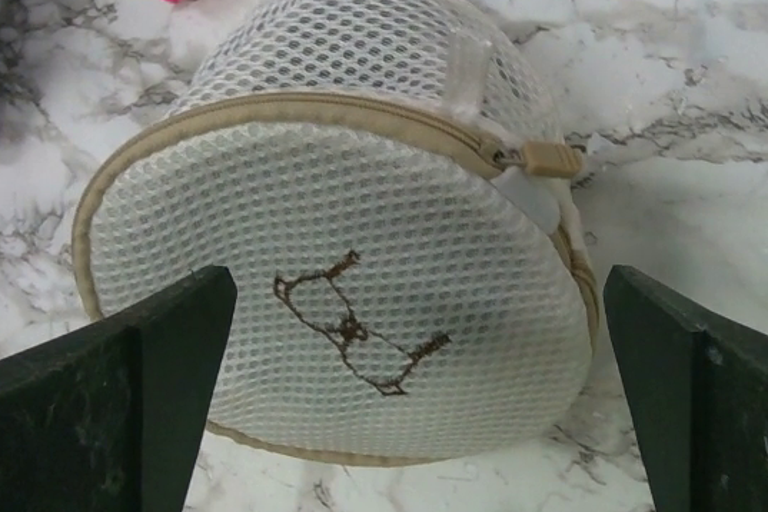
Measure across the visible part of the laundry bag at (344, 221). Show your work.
Actual size ≈ 15.8 cm
Edge pixels: (195, 74), (550, 424)
Size in the image = √((550 − 195)² + (424 − 74)²) = 499 px
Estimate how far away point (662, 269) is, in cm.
23.0
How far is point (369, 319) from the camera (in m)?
0.188
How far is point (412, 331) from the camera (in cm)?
18.6
